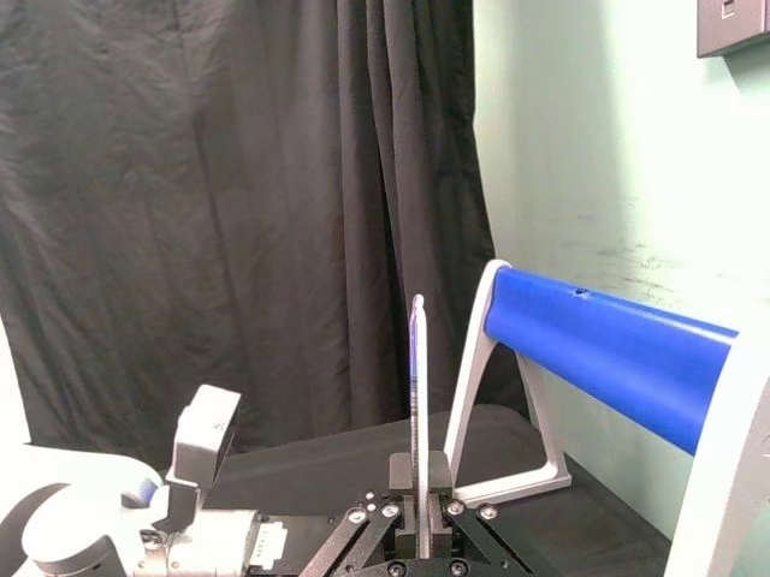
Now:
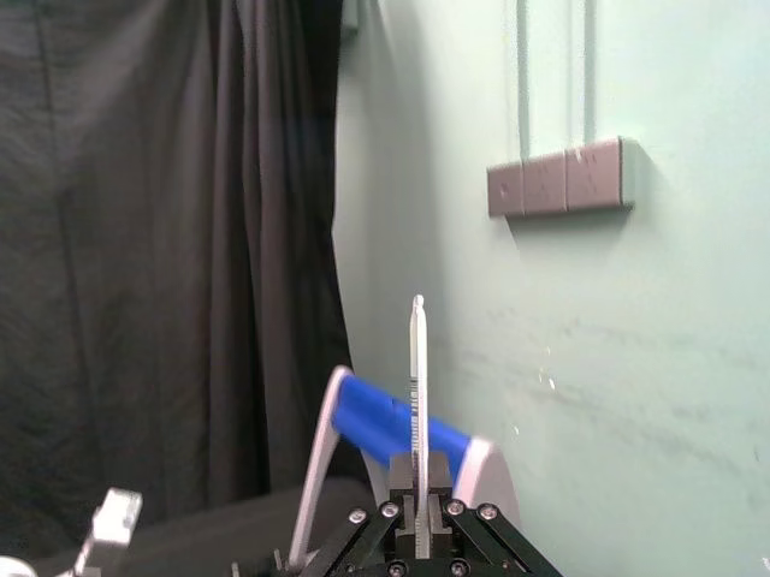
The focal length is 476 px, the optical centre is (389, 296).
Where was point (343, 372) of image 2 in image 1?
[498, 264]
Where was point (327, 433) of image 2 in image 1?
[479, 342]
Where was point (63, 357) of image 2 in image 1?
[212, 280]
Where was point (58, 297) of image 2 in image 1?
[203, 221]
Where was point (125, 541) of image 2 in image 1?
[216, 449]
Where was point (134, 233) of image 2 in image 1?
[265, 150]
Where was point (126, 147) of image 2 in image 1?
[250, 57]
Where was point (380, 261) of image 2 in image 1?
[531, 160]
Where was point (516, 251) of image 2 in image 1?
[741, 102]
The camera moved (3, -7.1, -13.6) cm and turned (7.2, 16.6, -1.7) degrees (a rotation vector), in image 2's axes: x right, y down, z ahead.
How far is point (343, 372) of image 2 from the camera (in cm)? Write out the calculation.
Same point in image 1: (498, 264)
Lens distortion: small
Without the rotation = (498, 264) rotated by (-7.2, -16.6, 1.7) degrees = (358, 325)
Shift in y = 325 - 372 = -47 px
Pixels from centre = 325 - 296 = 29 px
Depth = (focal length × move down - pixels from centre × move ahead) / shift = (476 × (-7.1) - 29 × (-13.6)) / (-47) = (-3379.6 - (-394.4)) / (-47) = -2985.2 / (-47) = 63.5 cm
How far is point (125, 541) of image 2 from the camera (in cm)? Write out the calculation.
Same point in image 1: (216, 449)
Lens distortion: small
Without the rotation = (216, 449) rotated by (-7.2, -16.6, 1.7) degrees = (12, 544)
Shift in x = 12 - 125 = -113 px
Pixels from centre = 12 - 389 = -377 px
Depth = (focal length × move right - pixels from centre × move ahead) / shift = (476 × 3 - (-377) × (-13.6)) / (-113) = (1428 - 5127.2) / (-113) = -3699.2 / (-113) = 32.7 cm
